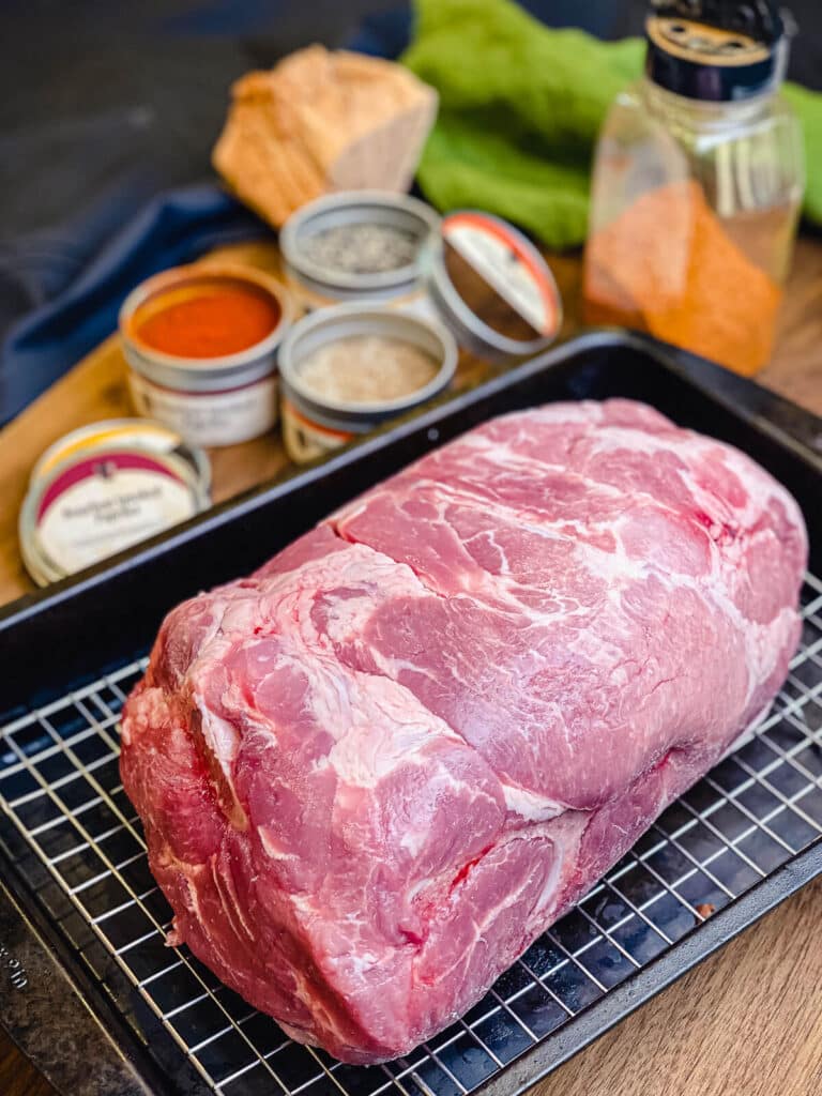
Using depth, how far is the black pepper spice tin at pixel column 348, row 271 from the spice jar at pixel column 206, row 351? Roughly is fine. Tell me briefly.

Just about 0.07 metres.

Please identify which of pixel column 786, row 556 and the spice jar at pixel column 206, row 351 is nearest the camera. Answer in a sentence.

Pixel column 786, row 556 is closer.

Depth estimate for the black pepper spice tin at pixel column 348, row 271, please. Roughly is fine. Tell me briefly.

Close to 0.77 metres.

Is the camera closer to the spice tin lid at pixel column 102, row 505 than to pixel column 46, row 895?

no

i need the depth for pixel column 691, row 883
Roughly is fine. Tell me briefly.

About 0.59 metres from the camera.

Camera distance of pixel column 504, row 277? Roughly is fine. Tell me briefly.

Somewhere near 0.78 metres.

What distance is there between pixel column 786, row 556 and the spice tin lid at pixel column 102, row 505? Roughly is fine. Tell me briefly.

About 0.25 metres, straight-line.

